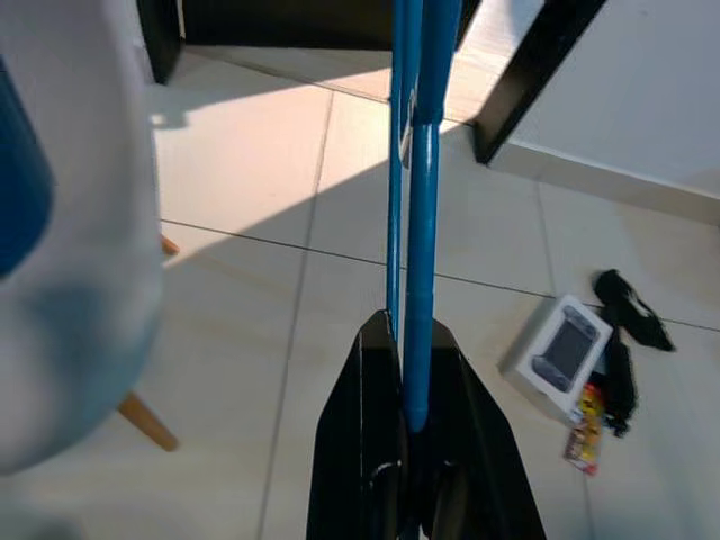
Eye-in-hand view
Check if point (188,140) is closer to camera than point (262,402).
no
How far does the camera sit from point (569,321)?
0.999 m
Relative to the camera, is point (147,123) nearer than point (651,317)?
yes
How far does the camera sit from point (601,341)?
0.994 m
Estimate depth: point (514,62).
1.093 m
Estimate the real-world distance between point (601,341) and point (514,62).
0.684 m
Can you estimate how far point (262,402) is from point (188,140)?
0.597 m
